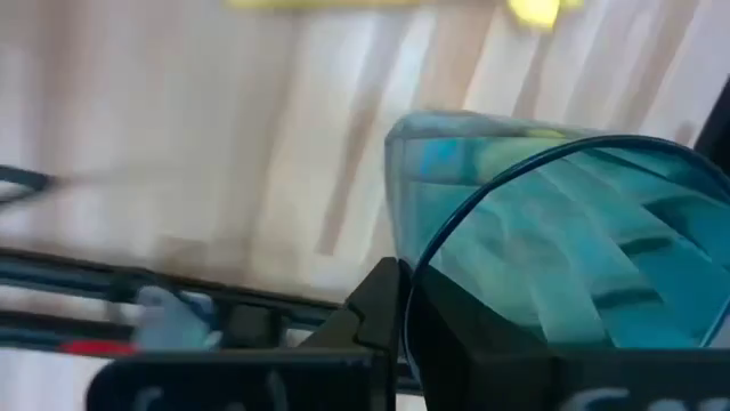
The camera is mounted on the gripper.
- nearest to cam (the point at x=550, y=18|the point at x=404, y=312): the point at x=404, y=312
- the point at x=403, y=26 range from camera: 279 millimeters
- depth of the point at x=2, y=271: 267 millimeters
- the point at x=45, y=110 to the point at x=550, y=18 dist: 368 millimeters
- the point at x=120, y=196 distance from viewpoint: 280 millimeters
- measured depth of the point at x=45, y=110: 256 millimeters
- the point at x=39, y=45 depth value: 245 millimeters
